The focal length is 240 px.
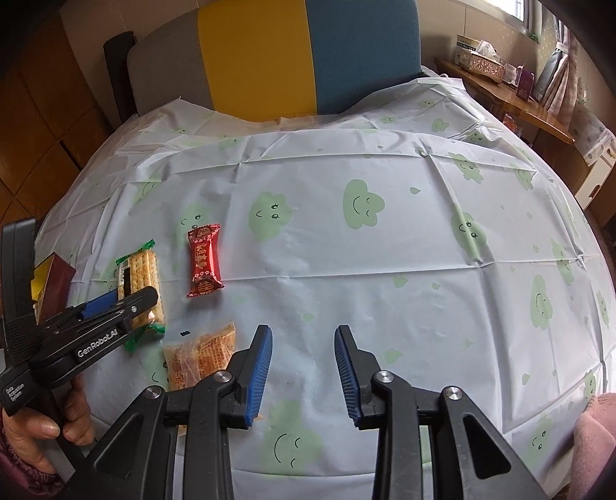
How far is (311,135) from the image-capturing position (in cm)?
30.7

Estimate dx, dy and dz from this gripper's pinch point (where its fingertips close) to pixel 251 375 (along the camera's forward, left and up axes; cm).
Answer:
(-5.0, 1.9, -0.2)

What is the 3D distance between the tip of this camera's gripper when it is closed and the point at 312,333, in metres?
0.055

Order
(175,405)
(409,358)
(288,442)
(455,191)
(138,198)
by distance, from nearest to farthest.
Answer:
(175,405) → (288,442) → (409,358) → (455,191) → (138,198)

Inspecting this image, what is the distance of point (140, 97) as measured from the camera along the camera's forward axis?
60.8cm

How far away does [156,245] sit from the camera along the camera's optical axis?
0.241 meters

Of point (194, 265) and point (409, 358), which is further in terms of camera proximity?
point (194, 265)

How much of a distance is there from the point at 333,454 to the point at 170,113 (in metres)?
0.875

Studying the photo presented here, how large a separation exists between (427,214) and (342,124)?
441mm

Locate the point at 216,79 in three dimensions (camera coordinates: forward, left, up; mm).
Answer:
(595, 303, 667)

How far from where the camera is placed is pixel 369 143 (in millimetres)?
286

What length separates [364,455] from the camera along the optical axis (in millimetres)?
129

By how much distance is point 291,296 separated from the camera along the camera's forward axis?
19.8cm

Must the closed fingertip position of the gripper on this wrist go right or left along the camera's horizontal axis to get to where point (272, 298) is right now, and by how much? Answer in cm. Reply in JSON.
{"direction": "left", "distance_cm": 2.6}

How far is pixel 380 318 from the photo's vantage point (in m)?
0.181

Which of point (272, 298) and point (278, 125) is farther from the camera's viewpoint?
point (278, 125)

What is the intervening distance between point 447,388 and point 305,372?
0.118 m

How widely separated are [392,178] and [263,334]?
0.770 ft

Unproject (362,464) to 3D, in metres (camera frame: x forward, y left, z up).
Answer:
(0.125, -0.044, -0.143)

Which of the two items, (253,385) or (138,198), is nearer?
(253,385)

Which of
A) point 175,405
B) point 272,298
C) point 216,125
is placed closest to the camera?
point 175,405

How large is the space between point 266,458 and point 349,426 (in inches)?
2.65

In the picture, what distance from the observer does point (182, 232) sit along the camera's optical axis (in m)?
0.244

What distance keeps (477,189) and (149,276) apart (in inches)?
15.56

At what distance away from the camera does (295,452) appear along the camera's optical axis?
0.135 meters

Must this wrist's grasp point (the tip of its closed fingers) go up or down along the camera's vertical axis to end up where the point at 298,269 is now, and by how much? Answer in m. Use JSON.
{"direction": "up", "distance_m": 0.036}

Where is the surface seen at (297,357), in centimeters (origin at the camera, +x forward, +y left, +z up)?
(17.3, 0.4, -6.9)
